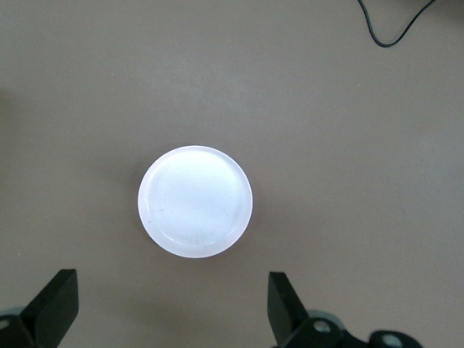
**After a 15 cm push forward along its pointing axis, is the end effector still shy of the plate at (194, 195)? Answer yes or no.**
yes

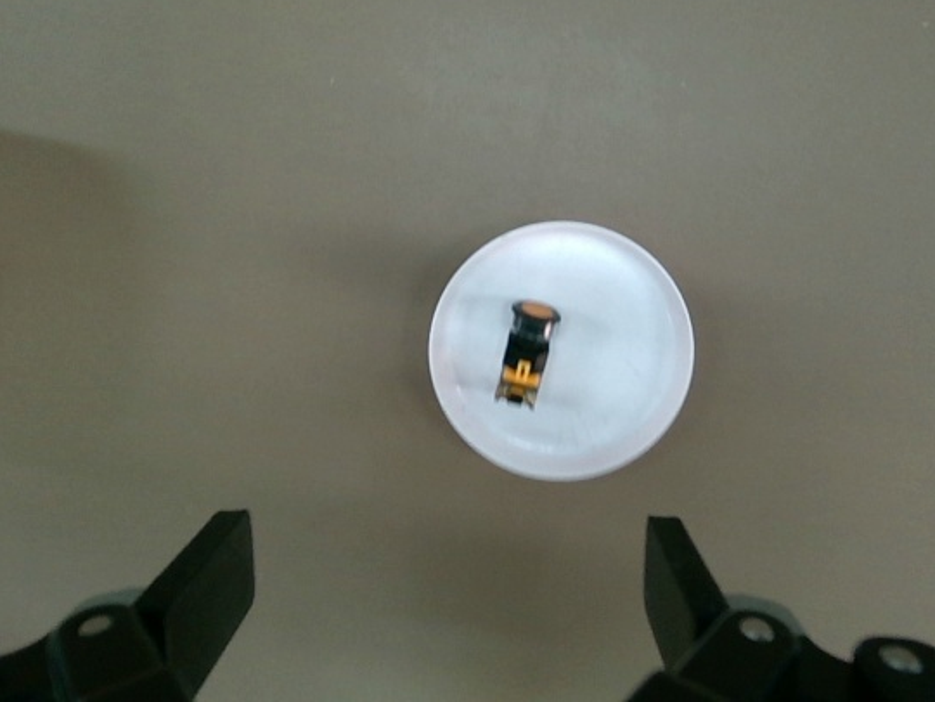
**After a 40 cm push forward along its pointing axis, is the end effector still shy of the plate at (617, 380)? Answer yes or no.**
no

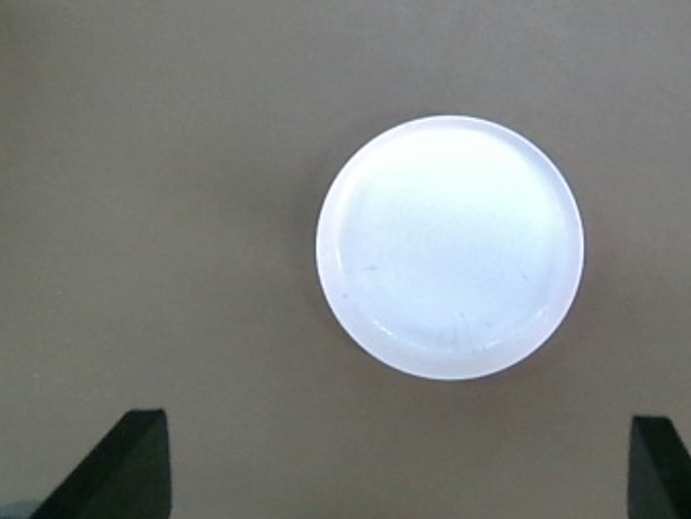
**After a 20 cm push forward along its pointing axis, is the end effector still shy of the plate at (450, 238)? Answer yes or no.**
yes

